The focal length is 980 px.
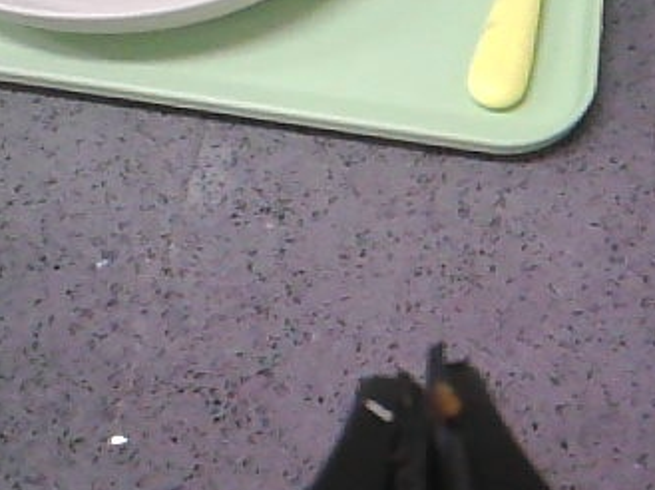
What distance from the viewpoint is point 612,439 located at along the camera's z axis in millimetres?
294

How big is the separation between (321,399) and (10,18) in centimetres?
17.6

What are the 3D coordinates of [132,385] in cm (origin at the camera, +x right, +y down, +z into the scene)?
(-5.9, 4.3, 31.2)

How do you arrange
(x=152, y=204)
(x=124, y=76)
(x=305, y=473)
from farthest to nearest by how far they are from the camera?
(x=124, y=76) > (x=152, y=204) > (x=305, y=473)

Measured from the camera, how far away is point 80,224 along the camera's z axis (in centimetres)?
34.0

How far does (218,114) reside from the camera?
0.36 metres

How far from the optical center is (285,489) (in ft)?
0.96

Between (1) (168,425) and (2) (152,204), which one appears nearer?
(1) (168,425)

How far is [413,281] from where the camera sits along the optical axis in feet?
1.06

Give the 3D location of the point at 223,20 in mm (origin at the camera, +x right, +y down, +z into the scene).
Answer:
(-40, -86, 378)

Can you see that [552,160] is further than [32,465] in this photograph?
Yes

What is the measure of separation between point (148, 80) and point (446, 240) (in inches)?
4.98

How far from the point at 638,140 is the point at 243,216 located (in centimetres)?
14.3

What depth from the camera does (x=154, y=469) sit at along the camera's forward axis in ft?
0.98

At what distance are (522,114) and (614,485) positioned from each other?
132 mm

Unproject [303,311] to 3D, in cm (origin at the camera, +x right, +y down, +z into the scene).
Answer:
(-0.8, 2.1, 32.0)

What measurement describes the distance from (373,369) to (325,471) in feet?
0.71

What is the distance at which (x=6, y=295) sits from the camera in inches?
12.93

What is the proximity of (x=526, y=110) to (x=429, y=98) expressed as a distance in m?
0.04

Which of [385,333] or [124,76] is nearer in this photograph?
[385,333]

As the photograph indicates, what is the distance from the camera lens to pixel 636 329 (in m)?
0.31

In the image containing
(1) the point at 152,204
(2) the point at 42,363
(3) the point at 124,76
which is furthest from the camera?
(3) the point at 124,76

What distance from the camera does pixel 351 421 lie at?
0.10 metres
